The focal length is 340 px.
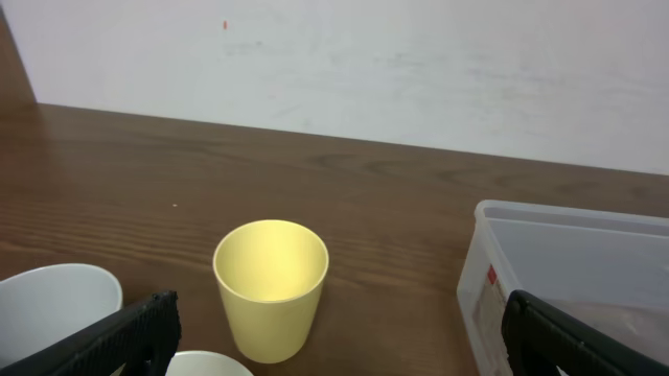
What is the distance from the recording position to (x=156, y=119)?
595 millimetres

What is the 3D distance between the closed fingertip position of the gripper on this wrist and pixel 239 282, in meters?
0.179

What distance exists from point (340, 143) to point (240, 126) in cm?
18.1

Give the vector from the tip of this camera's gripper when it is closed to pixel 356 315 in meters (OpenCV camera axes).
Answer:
(0.018, 0.076, 0.196)

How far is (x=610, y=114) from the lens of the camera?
0.562 meters

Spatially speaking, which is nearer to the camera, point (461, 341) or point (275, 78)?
point (461, 341)

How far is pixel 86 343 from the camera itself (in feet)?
0.210

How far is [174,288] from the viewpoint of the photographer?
294 mm

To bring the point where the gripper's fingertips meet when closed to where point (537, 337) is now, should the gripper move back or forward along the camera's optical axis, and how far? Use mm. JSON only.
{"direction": "back", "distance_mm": 18}

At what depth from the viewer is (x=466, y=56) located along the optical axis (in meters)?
0.524

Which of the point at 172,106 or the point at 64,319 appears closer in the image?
the point at 64,319

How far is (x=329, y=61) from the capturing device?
538mm

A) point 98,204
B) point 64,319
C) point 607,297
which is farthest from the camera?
point 98,204

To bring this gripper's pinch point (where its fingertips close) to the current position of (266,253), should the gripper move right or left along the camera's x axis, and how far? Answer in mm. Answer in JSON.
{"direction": "left", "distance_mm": 53}

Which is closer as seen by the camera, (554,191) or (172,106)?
(554,191)

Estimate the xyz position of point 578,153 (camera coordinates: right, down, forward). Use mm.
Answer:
(433, -64, 602)

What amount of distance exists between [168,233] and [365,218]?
218 mm

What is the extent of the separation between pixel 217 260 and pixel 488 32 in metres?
0.502

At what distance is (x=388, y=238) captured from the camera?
38.5cm

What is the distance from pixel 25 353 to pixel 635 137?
822 millimetres

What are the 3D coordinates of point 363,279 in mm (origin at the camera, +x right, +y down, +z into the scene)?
(26, 88, 329)

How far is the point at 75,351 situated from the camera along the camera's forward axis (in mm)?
62

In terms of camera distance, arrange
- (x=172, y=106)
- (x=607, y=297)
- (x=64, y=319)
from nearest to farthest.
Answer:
(x=64, y=319) < (x=607, y=297) < (x=172, y=106)

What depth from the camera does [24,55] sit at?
561 mm

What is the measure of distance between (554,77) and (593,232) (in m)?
0.343

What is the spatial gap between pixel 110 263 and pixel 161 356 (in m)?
0.276

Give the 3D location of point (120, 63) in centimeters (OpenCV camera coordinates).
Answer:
(-36.0, -20.9, 56.0)
